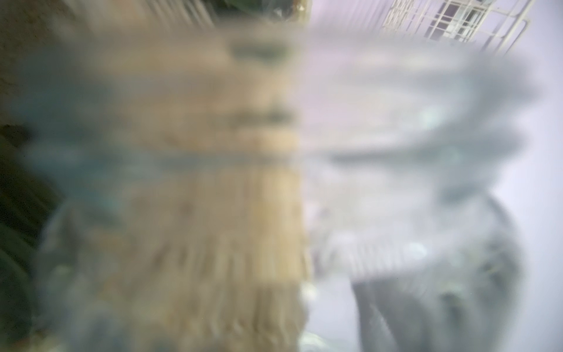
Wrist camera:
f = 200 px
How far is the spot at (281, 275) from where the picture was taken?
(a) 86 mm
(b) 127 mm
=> (a)
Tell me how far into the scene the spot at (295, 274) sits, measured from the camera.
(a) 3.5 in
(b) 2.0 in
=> (a)
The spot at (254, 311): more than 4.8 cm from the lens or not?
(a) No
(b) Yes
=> (b)
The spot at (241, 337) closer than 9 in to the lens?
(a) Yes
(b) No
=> (a)
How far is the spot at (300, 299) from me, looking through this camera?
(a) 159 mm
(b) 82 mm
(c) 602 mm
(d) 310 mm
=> (b)
